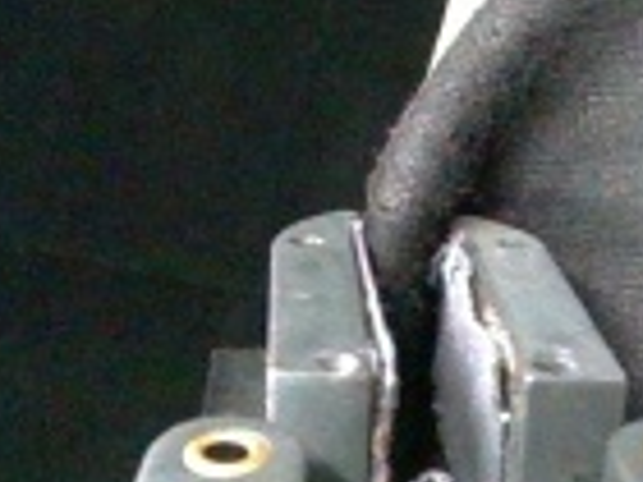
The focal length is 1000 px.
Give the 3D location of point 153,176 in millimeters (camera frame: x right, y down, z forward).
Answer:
(-209, -80, 1243)

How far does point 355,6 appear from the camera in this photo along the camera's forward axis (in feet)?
4.338

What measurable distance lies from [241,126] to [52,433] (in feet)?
1.506

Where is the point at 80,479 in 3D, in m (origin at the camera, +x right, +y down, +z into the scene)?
(-0.314, 0.311, 1.299)

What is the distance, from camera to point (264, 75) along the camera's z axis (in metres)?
1.282

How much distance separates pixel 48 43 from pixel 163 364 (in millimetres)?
440

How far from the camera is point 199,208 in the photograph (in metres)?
1.286

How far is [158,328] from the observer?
1.299 m

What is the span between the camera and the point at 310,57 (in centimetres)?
130.7

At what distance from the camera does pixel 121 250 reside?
124.6 centimetres

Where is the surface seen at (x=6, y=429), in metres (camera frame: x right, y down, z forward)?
(-0.390, 0.233, 1.233)

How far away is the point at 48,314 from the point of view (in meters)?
1.219

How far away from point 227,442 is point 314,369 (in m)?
0.010

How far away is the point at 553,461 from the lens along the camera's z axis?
0.266ft

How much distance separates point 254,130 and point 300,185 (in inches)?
4.16

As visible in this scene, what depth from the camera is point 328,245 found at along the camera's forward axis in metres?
0.117
